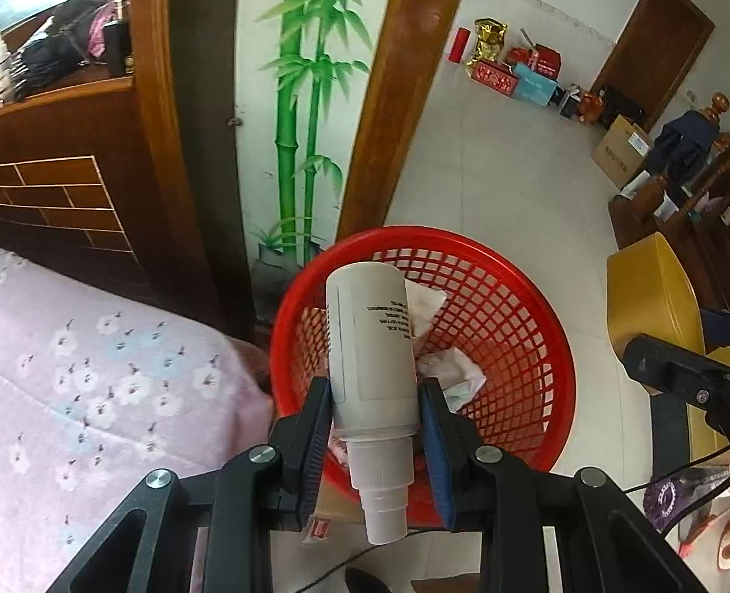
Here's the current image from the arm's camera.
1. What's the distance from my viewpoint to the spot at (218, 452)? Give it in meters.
0.192 m
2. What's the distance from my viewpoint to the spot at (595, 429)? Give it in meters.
1.039 m
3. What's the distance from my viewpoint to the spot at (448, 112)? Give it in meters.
2.079 m
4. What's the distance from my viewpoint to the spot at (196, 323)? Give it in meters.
0.236 m
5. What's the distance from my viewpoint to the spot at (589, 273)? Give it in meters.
1.481 m
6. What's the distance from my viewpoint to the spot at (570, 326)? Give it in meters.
1.274 m
